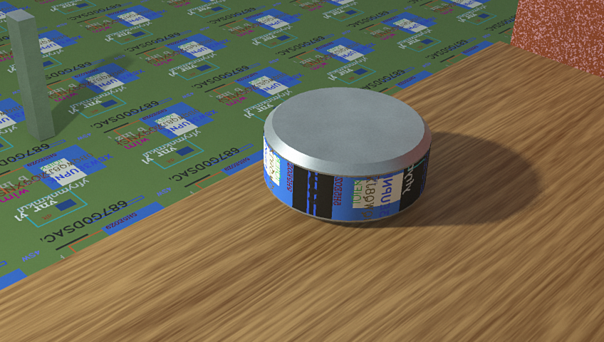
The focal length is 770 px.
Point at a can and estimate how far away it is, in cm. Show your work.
Position in the image: (346, 154)
Opposite edges: (263, 155), (429, 155)
Size in pixels = 429 - 263 = 166 px
Physical size ≈ 8.1 cm
Distance = focal length × physical size / size in pixels = 770 × 8.1 / 166 = 37.6 cm
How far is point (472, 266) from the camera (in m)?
0.35
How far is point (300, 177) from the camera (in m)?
0.36
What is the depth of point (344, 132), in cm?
37.9
